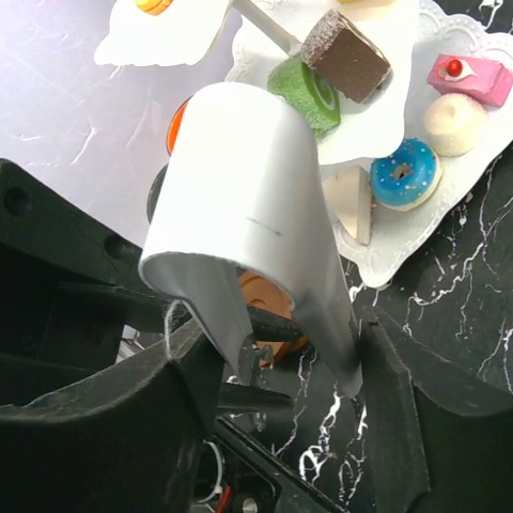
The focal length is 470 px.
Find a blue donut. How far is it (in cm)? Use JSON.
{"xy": [404, 173], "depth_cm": 43.4}
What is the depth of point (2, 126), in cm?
56.2
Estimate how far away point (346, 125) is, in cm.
34.0
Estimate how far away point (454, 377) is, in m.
0.09
